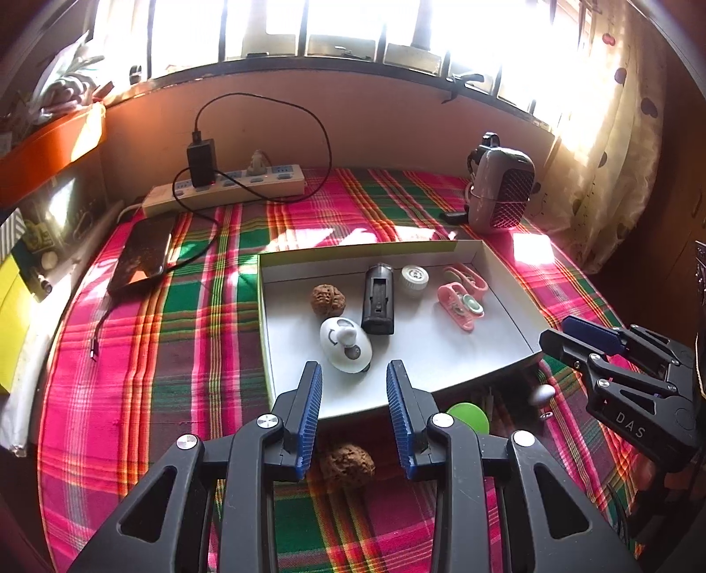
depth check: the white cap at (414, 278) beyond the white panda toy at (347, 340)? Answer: Yes
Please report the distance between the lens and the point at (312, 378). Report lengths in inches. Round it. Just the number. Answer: 4
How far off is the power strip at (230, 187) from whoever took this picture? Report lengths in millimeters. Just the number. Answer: 338
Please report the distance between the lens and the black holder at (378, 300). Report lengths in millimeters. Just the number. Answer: 219
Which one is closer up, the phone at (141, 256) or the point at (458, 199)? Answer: phone at (141, 256)
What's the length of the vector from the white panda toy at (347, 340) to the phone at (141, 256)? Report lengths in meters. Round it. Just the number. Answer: 0.25
